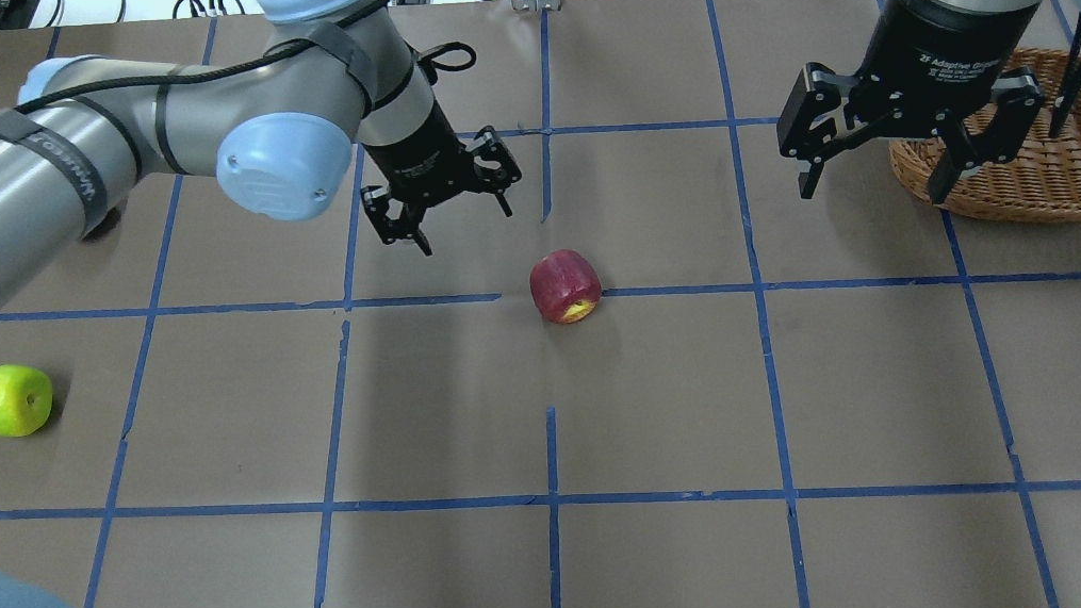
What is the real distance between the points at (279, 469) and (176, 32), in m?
0.69
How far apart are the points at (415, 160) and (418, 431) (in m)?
0.33
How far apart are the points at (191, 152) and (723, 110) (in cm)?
70.3
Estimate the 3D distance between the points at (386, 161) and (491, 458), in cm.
34.5
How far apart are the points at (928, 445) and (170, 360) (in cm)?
85.4
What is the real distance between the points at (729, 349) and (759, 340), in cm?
3.6
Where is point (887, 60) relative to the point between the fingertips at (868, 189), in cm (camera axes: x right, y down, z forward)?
-4.2, -5.6, -11.7
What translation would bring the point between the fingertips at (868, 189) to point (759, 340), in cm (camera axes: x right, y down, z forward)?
1.1, 12.4, 29.7
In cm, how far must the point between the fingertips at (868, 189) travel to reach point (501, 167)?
32.7
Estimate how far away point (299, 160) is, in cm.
46.1
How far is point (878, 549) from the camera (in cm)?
74.7
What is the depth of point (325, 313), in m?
0.90
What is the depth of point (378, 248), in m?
0.92
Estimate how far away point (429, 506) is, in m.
0.79
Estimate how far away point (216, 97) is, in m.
0.47
